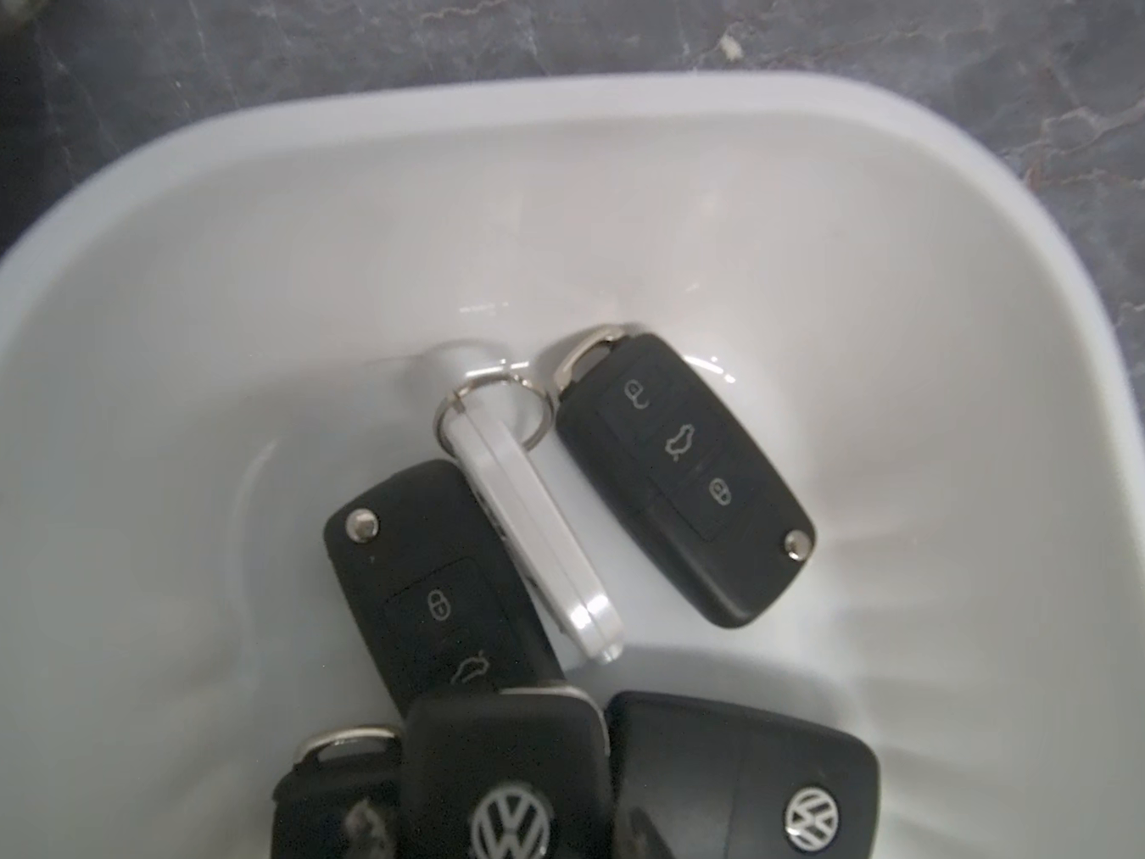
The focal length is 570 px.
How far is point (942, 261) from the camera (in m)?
0.098
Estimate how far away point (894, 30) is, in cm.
16.9
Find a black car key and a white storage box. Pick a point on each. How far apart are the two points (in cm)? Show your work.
Black car key: pixel (505, 835), depth ≈ 8.4 cm
White storage box: pixel (489, 102), depth ≈ 7.6 cm
Offset in the image plane ≈ 9.6 cm
Depth offset = 8.4 - 7.6 = 0.8 cm
Distance = √(offset in the image plane² + depth offset²) = √(9.6² + 0.8²) = 9.6 cm
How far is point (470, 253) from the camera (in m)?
0.099
